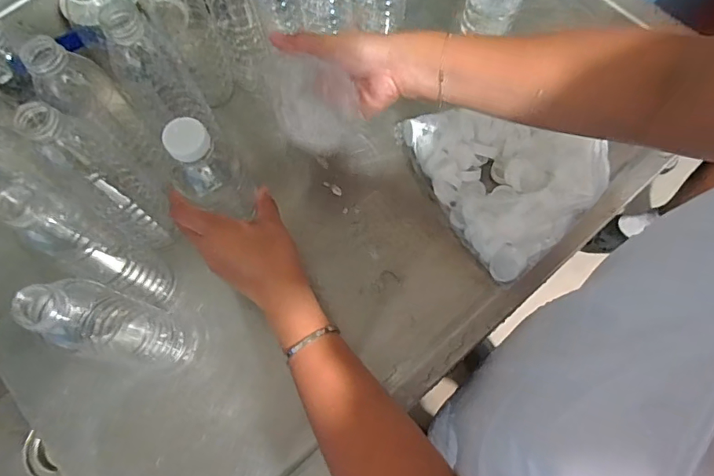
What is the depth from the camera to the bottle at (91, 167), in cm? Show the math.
Edges: (20, 105), (175, 238)
Actual size parallel to the image plane ≈ 19.4 cm
Size in pixels = √((175 - 20)² + (238 - 105)²) = 204 px
Focal length ≈ 460 px
Depth = focal length × actual size / size in pixels = 460 × 19.4 / 204 = 43.7 cm
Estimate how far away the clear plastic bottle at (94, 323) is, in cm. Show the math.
Edges: (16, 292), (194, 356)
Actual size parallel to the image plane ≈ 16.4 cm
Size in pixels = √((194 - 16)² + (356 - 292)²) = 189 px
Depth = focal length × actual size / size in pixels = 460 × 16.4 / 189 = 39.9 cm
